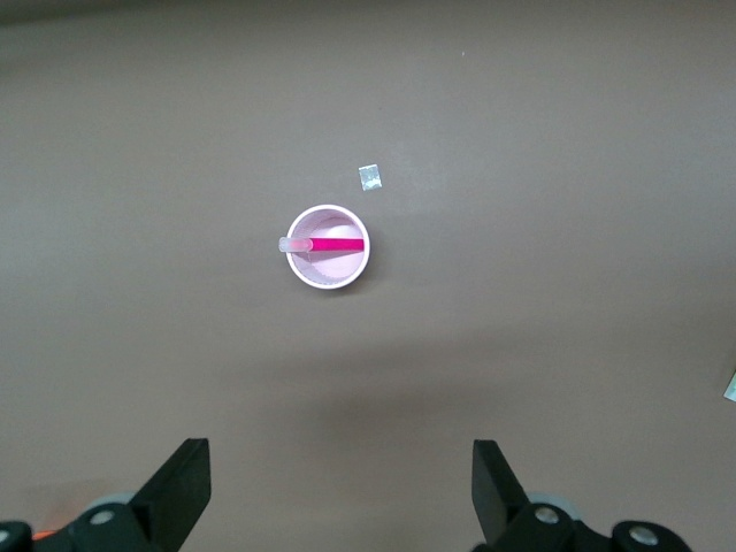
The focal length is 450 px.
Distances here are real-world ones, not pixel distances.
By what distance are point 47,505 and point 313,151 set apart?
600 mm

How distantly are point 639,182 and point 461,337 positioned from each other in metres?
0.30

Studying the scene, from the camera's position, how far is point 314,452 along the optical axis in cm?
59.2

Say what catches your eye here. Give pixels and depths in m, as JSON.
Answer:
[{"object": "small paper scrap", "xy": [370, 178], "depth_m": 0.560}]

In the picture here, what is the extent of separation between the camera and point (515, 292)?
569 mm

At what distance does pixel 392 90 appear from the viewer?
55.1 centimetres

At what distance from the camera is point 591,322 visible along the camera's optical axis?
571 mm

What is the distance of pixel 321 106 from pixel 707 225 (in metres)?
0.51

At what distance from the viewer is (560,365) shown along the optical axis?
57.6 cm

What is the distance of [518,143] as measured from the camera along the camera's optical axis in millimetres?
553

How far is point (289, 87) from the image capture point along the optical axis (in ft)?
1.82

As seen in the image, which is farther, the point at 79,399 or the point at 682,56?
the point at 79,399

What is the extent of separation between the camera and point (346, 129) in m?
0.56

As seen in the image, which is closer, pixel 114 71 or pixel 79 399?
pixel 114 71

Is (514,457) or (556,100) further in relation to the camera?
(514,457)

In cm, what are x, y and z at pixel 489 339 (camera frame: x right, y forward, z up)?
(15.2, 57.5, -7.6)

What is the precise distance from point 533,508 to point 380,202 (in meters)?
0.48

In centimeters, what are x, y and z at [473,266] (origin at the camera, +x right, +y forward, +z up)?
(12.9, 56.8, 1.9)
